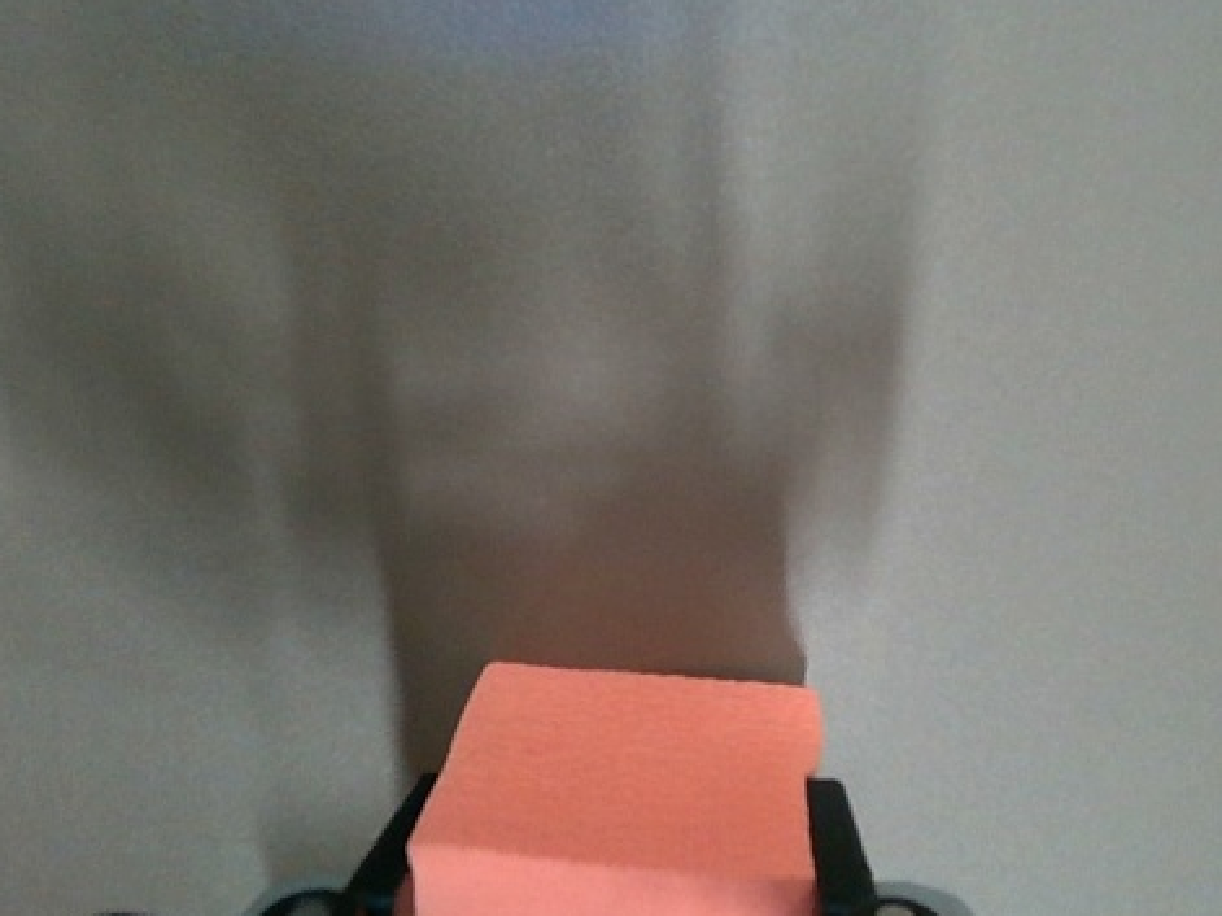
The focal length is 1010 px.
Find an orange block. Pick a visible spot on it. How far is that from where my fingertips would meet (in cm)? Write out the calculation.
Where the fingertips would meet: at (630, 863), depth ≈ 16.4 cm
Orange block: at (613, 847), depth ≈ 13.2 cm
Ahead = object depth - fingertip depth = 13.2 - 16.4 = -3.2 cm
Right of the fingertips ≈ 0.0 cm
Down from the fingertips ≈ -1.4 cm
Straight-line distance = √(ahead² + right² + down²) = √((-3.2)² + 0.0² + (-1.4)²) = 3.5 cm
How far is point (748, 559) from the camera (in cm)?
17.5
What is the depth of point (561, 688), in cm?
17.1
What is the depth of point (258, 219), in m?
0.148
